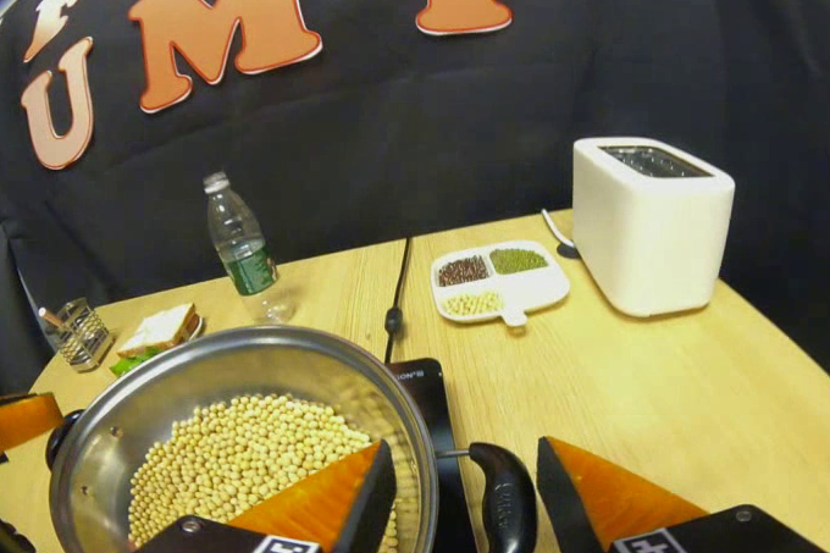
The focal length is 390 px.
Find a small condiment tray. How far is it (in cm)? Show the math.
Pixel: (530, 288)
Endpoints: (434, 299), (562, 273)
Span in the image = sqrt((562 - 434)^2 + (299 - 273)^2) = 131 px
Actual span ≈ 15.1 cm
Depth = focal length * actual span / span in the image = 390 * 15.1 / 131 = 45.0 cm
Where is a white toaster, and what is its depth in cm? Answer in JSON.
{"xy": [648, 193], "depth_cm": 29.3}
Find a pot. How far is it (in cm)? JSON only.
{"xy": [295, 361], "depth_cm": 23.6}
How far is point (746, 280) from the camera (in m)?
0.70
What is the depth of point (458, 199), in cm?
68.7
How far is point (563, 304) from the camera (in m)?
0.41
